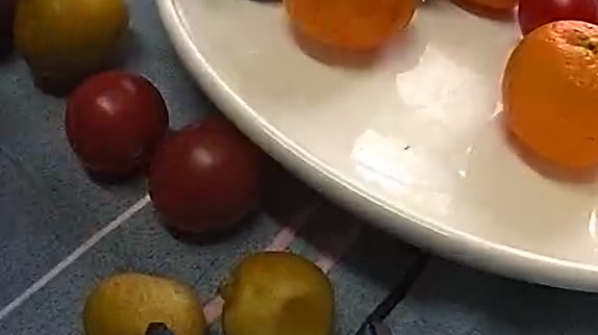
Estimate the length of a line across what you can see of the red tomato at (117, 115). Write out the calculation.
Real size: about 3.3 cm
Edges: (117, 70), (117, 183)
Size in pixels = 183 - 70 = 113 px
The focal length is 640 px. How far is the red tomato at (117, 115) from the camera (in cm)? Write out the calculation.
Distance from the camera = focal length * real size / size in pixels = 640 * 3.3 / 113 = 18.7 cm
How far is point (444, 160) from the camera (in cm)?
18.6
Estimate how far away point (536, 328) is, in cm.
15.9
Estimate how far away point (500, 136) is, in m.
0.194
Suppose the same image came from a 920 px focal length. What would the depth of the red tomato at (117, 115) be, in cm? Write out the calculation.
Distance from the camera = focal length * real size / size in pixels = 920 * 3.3 / 113 = 26.9 cm
